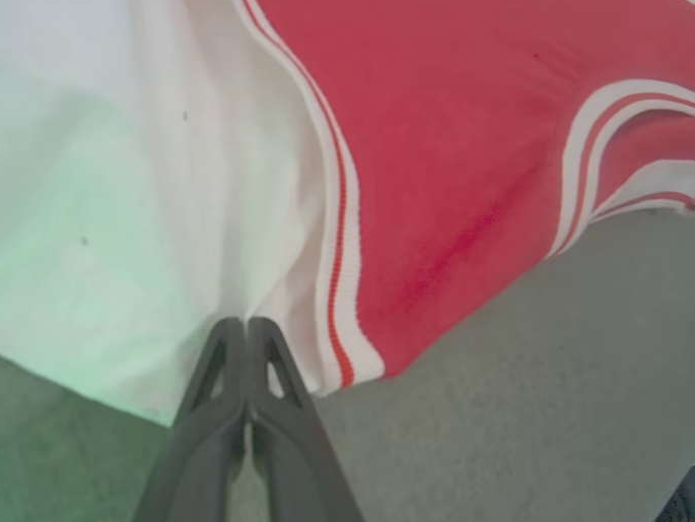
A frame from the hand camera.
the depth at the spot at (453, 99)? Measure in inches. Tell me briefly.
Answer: Approximately 8 inches.
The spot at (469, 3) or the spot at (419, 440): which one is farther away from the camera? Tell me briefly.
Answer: The more distant is the spot at (469, 3).
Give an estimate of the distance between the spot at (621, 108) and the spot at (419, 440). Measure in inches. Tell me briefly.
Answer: Best guess: 7 inches.
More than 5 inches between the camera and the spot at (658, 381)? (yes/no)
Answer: Yes
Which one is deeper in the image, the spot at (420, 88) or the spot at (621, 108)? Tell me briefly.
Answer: That's the spot at (621, 108).
